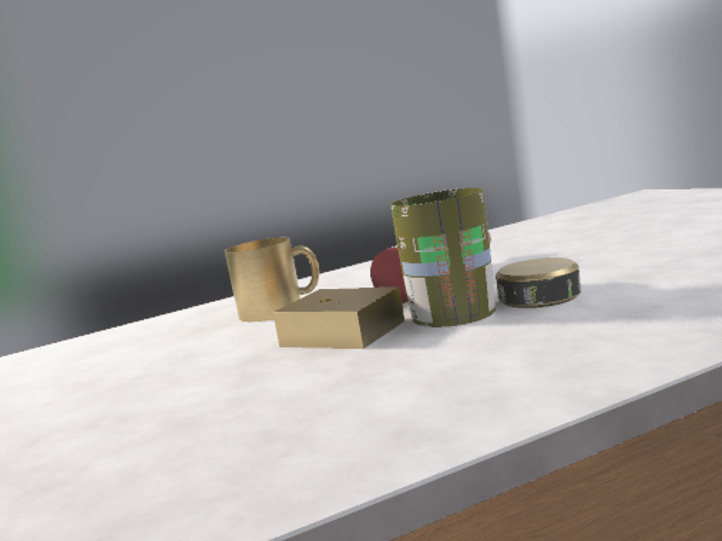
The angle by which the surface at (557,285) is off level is 90 degrees.
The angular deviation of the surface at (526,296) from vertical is 0 degrees.
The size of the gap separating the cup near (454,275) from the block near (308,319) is 6 mm.
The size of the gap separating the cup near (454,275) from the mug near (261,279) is 160 mm.
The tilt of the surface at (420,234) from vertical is 1 degree.
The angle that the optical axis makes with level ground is 11 degrees.
